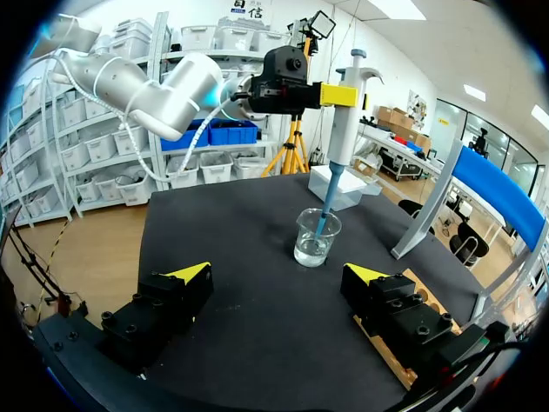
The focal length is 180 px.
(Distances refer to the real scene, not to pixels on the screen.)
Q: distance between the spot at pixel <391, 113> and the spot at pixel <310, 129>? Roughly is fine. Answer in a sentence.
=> Going straight from the spot at pixel <391, 113> to the spot at pixel <310, 129> covers 1.5 metres.
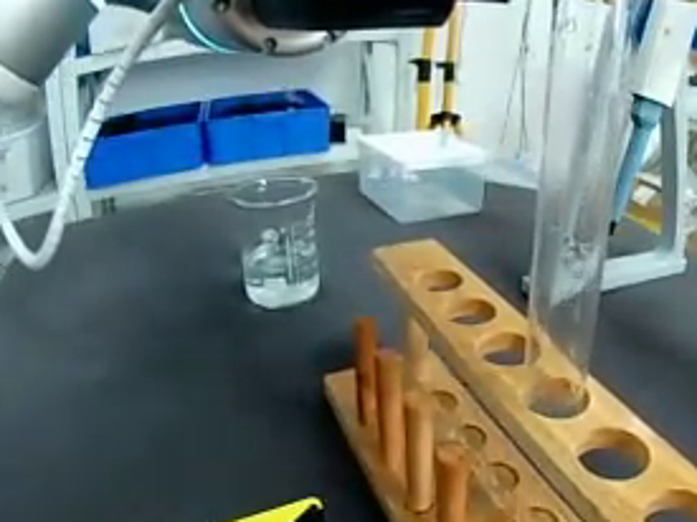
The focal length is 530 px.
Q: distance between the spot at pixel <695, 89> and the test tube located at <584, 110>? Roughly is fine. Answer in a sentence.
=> Going straight from the spot at pixel <695, 89> to the test tube located at <584, 110> covers 2.2 metres.
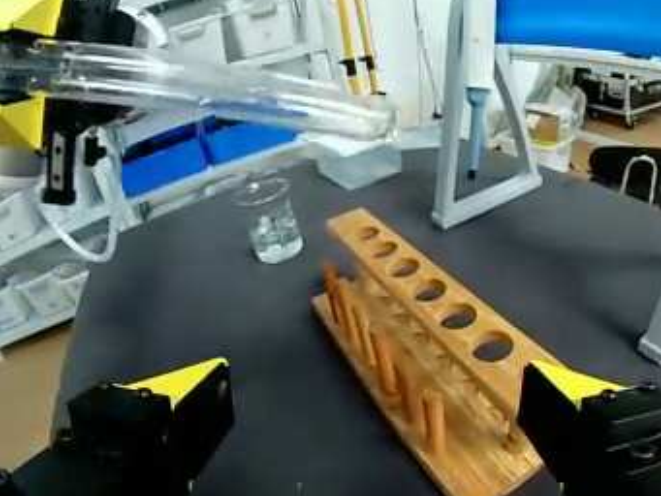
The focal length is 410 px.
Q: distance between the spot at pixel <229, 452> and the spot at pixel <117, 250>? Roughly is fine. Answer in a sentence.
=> Going straight from the spot at pixel <229, 452> to the spot at pixel <117, 250> covers 0.5 metres.
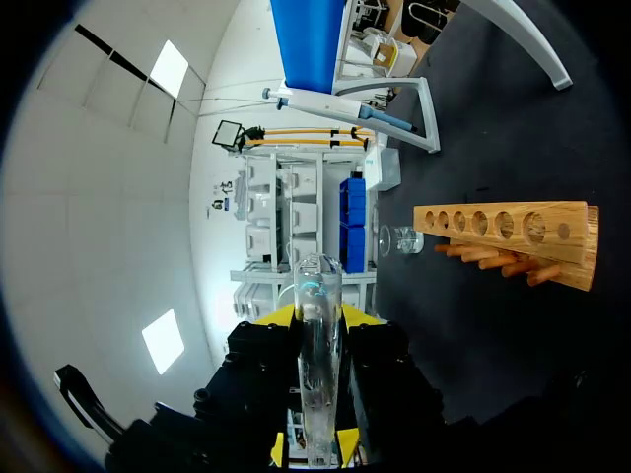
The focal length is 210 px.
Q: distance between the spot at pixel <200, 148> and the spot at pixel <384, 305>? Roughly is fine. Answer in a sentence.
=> Going straight from the spot at pixel <200, 148> to the spot at pixel <384, 305> covers 2.8 metres.
